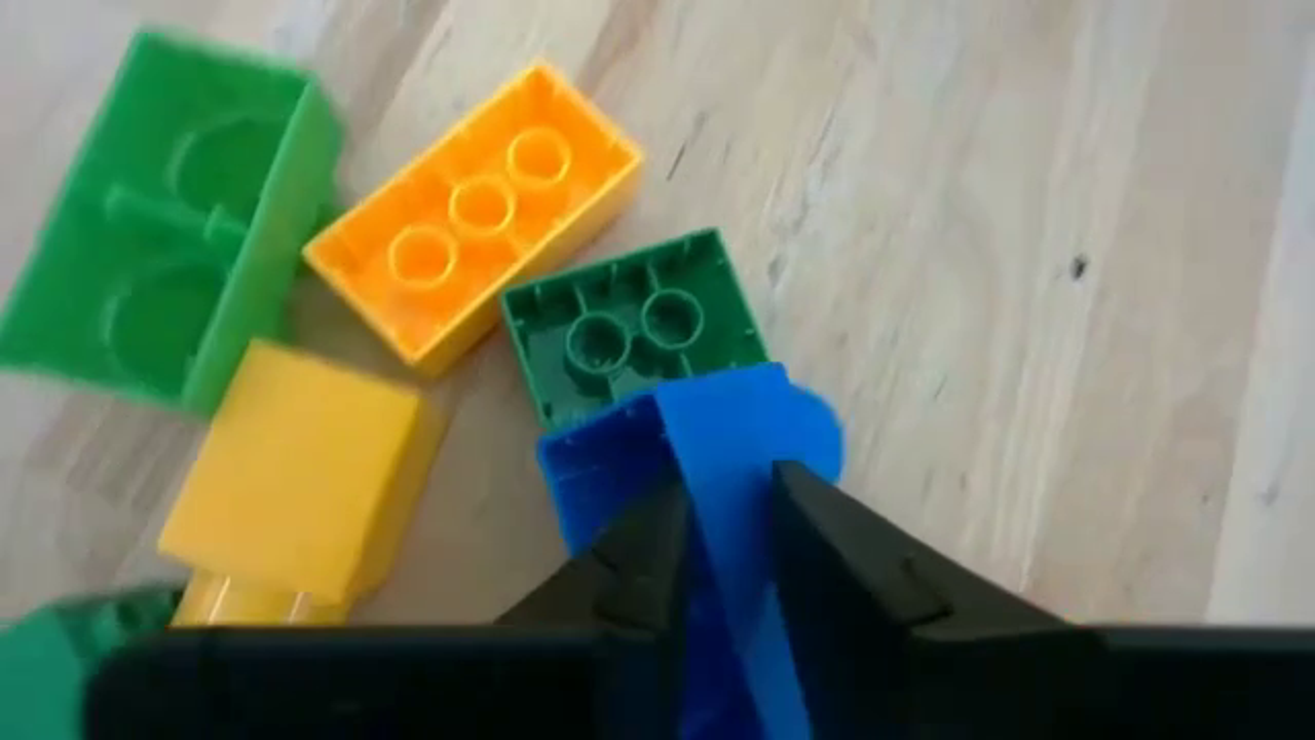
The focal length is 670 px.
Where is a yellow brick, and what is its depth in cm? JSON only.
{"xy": [309, 475], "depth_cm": 10.7}
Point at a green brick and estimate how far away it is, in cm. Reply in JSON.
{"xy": [631, 321], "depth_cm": 13.3}
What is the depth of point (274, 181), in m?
0.11
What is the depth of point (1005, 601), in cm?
6.2
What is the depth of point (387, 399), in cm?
11.0
